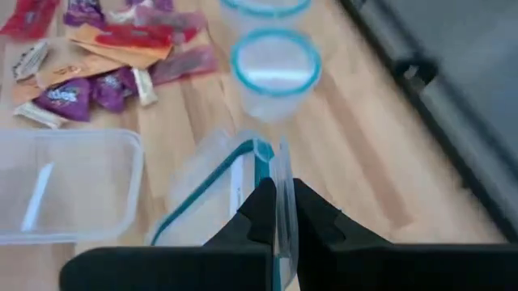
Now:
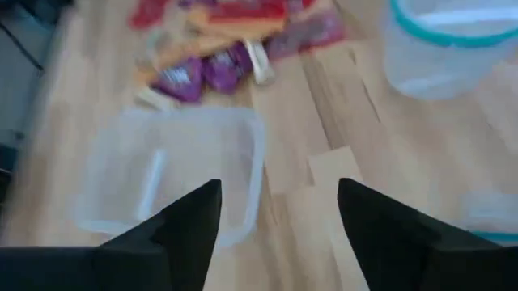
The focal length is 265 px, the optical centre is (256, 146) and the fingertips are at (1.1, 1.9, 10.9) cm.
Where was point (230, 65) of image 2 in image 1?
[117, 87]
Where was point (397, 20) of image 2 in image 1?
[237, 73]
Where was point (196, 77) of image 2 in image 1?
[83, 96]
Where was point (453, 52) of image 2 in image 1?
[267, 98]
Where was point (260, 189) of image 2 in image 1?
[139, 193]
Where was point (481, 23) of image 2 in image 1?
[284, 79]
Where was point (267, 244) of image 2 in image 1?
[148, 230]
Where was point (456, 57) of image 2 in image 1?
[271, 100]
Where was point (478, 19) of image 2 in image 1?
[284, 77]
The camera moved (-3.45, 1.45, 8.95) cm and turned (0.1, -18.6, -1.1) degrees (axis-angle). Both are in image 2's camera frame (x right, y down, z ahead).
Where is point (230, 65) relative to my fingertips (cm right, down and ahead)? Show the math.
Same point in image 1: (117, 87)
Lens distortion: small
With the camera's turn undone = (117, 87) rotated by (-0.1, 18.6, 1.1) degrees = (215, 92)
Shift in y = 92 - 65 = 27 px
Pixels from centre = 92 - 146 = -54 px
Depth = (focal length × move down - pixels from centre × move ahead) / shift = (265 × 1.45 - (-54) × 8.95) / 27 = (384.25 - (-483.3)) / 27 = 867.55 / 27 = 32.1 cm
Right of the camera = (x - centre x) × depth / focal length = (230 - 256) × 32.1 / 265 = -3.1 cm
Down from the camera = (y - centre y) × depth / focal length = (65 - 146) × 32.1 / 265 = -9.8 cm
Offset = (right, down, depth) - fingertips = (-3.1, -9.8, 32.1) - (1.1, 1.9, 10.9) = (-4.2, -11.7, 21.2) cm
Would closing now pinch that exact spot? no
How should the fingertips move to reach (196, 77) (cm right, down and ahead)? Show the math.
Same point in image 1: (83, 96)
Lens distortion: small
With the camera's turn undone = (83, 96) rotated by (-0.1, 18.6, 1.1) degrees = (188, 101)
Shift in y = 101 - 77 = 24 px
Pixels from centre = 101 - 146 = -45 px
Depth = (focal length × move down - pixels from centre × move ahead) / shift = (265 × 1.45 - (-45) × 8.95) / 24 = (384.25 - (-402.75)) / 24 = 787 / 24 = 32.8 cm
Right of the camera ≈ -7.6 cm
Down from the camera ≈ -8.6 cm
Offset = (right, down, depth) - fingertips = (-7.6, -8.6, 32.8) - (1.1, 1.9, 10.9) = (-8.7, -10.5, 21.9) cm
Would closing now pinch that exact spot? no
